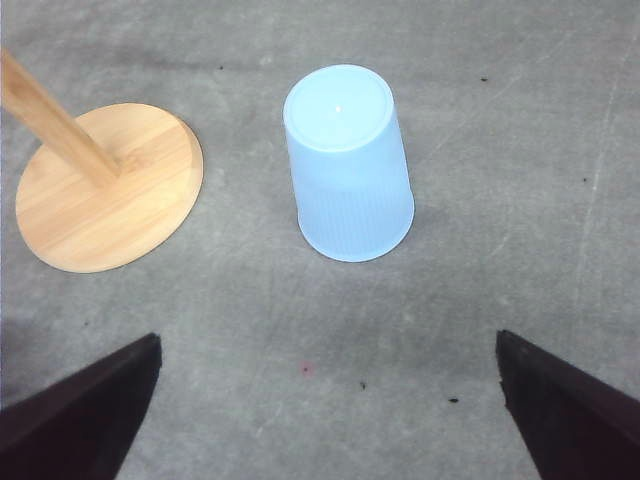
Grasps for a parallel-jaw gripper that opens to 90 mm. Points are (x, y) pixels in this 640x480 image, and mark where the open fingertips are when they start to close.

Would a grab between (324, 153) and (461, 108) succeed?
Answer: No

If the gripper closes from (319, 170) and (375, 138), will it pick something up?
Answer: No

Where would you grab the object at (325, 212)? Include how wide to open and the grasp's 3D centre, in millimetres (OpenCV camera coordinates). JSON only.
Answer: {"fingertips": [[274, 168], [417, 141]], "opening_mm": 81, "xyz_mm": [9, -47, 254]}

